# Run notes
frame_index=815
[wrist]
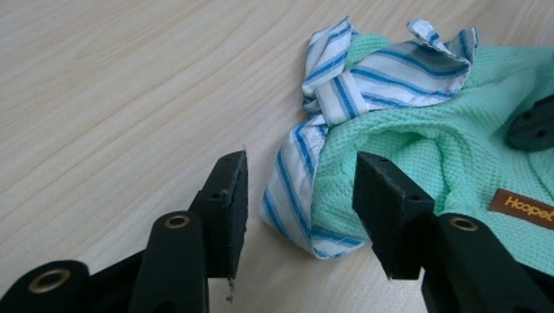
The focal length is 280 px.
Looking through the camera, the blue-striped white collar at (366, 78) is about 6 inches away.
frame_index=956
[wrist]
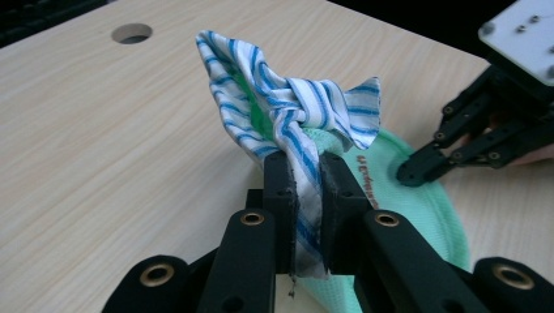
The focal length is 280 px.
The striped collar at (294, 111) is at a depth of 4 inches.
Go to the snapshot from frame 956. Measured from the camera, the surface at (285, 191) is 3 inches away.
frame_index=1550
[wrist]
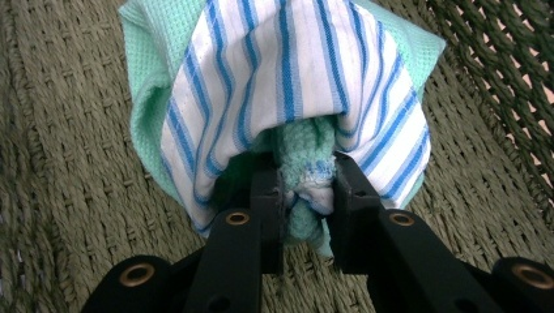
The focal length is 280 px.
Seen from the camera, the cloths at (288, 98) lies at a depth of 3 inches.
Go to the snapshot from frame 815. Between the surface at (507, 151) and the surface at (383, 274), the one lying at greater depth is the surface at (507, 151).
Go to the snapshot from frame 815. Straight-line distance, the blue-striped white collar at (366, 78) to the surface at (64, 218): 7 inches.
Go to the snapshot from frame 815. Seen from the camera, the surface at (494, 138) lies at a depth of 6 inches.
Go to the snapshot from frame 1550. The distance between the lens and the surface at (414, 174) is 4 inches.
